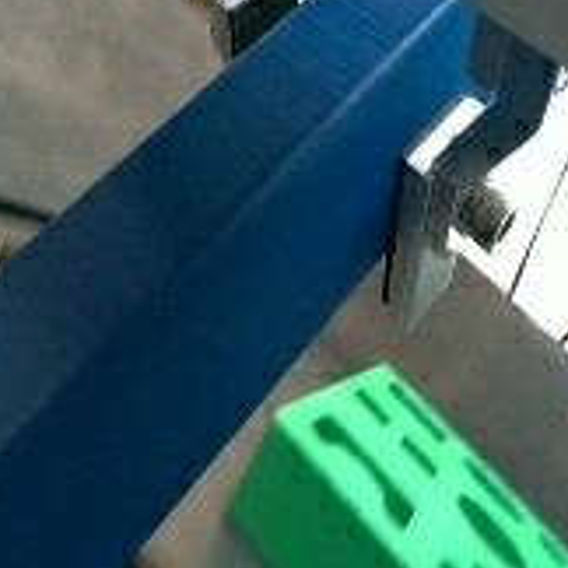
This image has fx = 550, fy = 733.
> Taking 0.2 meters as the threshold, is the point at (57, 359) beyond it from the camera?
No
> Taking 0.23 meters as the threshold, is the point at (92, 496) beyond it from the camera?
No
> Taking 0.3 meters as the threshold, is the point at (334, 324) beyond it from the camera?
Yes
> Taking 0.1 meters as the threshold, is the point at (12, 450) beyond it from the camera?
No
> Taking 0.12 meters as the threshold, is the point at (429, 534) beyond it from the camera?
Yes
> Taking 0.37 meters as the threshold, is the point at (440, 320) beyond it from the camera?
Yes
